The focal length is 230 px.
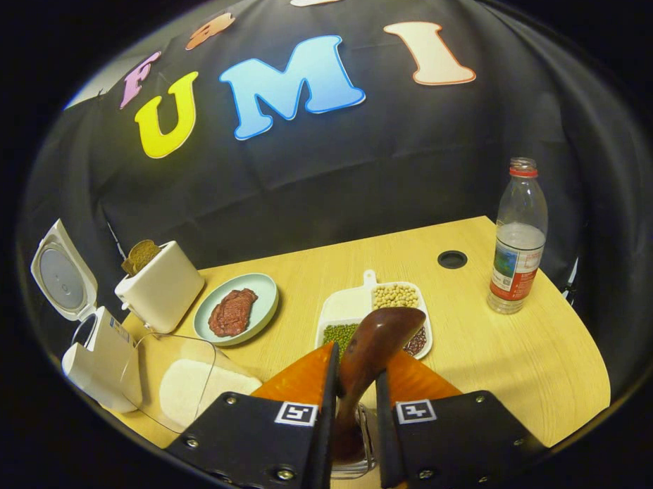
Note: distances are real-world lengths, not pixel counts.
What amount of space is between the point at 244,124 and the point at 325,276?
1.623ft

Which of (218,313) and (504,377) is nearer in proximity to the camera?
(504,377)

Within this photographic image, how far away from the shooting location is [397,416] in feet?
0.187

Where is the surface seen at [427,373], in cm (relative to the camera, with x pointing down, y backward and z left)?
(7.5, -9.0, -4.9)

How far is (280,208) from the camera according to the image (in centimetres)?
60.9

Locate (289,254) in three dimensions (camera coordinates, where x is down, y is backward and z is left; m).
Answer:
(0.030, -0.610, 0.099)

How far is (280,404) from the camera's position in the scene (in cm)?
6.6

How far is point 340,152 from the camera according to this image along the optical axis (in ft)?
1.665

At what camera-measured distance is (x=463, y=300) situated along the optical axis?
27.9 cm

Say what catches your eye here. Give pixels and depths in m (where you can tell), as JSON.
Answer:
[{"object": "wooden spoon", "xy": [372, 353], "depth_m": 0.089}, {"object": "bottle", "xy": [518, 237], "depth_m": 0.168}, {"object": "chopstick holder", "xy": [352, 469]}, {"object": "rice container", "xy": [194, 385]}, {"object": "table", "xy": [535, 357]}, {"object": "rice cooker", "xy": [95, 360]}]

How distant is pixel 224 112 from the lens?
49.1cm

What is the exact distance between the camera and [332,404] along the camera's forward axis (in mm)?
73

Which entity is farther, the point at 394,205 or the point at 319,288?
the point at 394,205

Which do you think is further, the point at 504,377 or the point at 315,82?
the point at 315,82

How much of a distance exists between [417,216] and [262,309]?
0.447 meters

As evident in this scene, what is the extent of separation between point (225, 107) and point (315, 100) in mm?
264

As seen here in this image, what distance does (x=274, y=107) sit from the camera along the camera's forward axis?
472 millimetres

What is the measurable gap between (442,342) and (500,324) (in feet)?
0.283
